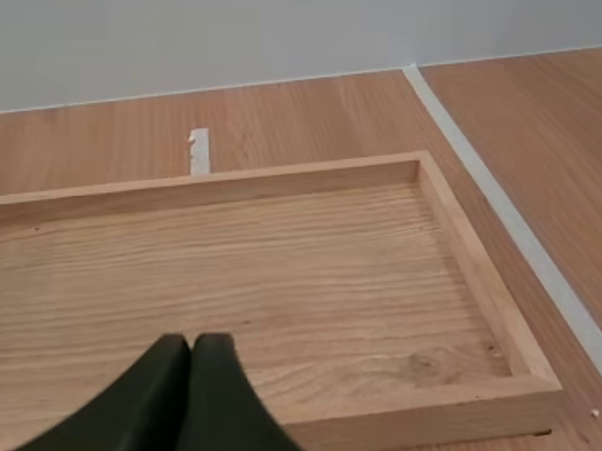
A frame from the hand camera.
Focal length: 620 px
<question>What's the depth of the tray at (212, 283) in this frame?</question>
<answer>About 295 millimeters.</answer>
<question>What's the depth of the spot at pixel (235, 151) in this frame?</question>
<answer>About 399 millimeters.</answer>
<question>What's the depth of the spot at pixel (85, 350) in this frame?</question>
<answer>About 266 millimeters.</answer>
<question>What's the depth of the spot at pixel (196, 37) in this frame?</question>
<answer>About 439 millimeters.</answer>
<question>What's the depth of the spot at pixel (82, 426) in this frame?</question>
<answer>About 75 millimeters.</answer>
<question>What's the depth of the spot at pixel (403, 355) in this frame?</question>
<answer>About 259 millimeters.</answer>
